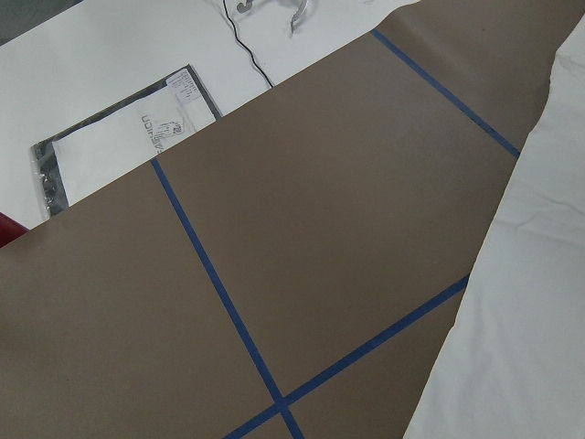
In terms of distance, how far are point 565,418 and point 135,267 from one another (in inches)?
19.89

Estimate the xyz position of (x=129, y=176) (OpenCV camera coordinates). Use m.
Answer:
(-0.243, -0.068, 0.631)

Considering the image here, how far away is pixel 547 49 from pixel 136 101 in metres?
0.727

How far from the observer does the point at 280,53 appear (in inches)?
33.20

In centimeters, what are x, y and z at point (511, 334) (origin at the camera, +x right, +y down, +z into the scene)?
(22.6, 11.6, 43.9)

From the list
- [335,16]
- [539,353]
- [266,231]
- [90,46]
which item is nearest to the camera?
[539,353]

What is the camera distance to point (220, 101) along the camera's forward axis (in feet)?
2.684

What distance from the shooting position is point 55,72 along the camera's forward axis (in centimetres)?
95.7

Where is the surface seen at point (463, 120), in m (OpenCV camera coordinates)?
(0.228, -0.136, 0.568)

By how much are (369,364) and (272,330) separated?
0.114 meters

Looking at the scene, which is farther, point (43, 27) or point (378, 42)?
point (43, 27)

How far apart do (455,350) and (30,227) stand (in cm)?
72.8

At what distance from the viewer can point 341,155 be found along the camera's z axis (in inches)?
22.76

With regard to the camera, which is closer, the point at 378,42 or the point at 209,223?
the point at 209,223

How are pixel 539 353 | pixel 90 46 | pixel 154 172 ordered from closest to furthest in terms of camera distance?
pixel 539 353 → pixel 154 172 → pixel 90 46

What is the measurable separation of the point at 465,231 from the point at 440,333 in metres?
0.125

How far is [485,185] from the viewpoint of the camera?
1.706 feet

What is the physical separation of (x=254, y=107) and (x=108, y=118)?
0.379 meters

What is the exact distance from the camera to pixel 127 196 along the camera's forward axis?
615 millimetres

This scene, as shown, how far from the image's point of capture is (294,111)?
629 millimetres

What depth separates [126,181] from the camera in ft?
2.060

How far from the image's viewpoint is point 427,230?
50.7cm

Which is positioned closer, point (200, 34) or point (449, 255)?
point (449, 255)
